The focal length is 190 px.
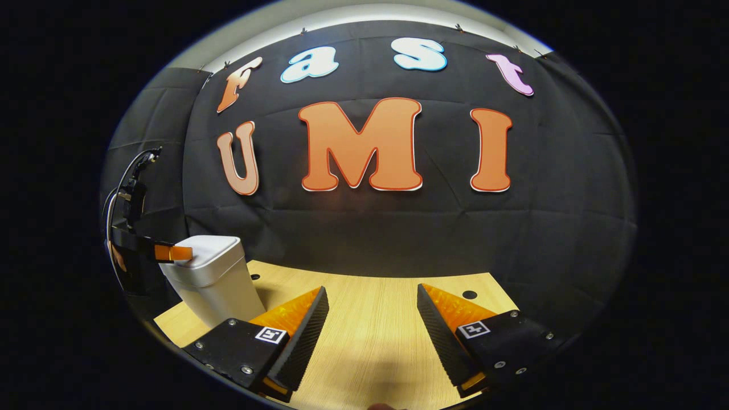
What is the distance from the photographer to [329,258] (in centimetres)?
64.0

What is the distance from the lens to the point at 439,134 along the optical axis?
1.443 ft

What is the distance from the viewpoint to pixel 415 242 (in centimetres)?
56.1

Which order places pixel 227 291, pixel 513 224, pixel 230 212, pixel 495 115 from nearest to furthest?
pixel 227 291, pixel 495 115, pixel 513 224, pixel 230 212

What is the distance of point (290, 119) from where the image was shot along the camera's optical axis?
1.623 ft

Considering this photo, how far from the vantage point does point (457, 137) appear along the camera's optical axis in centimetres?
43.2

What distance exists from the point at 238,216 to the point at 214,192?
0.204 meters

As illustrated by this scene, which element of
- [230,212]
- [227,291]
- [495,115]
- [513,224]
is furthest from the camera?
[230,212]

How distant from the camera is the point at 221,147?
0.548 m

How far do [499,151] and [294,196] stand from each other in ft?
2.258

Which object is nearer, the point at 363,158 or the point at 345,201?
the point at 363,158

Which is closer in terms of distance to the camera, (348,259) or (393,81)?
(393,81)

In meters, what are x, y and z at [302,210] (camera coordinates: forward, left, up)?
(0.588, 0.210, -0.001)

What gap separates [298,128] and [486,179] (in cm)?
61.3

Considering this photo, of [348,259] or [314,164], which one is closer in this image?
[314,164]

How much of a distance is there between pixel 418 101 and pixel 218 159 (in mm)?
813

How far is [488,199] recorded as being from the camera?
18.54 inches

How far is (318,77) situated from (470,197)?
0.668 m

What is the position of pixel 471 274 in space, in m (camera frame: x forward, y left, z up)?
(0.576, -0.417, -0.285)

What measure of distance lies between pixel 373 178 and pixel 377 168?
0.035 metres

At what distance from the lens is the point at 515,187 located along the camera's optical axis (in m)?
0.437

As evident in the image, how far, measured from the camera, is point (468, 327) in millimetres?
65

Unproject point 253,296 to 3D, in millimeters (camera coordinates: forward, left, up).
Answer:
(365, 299, -264)
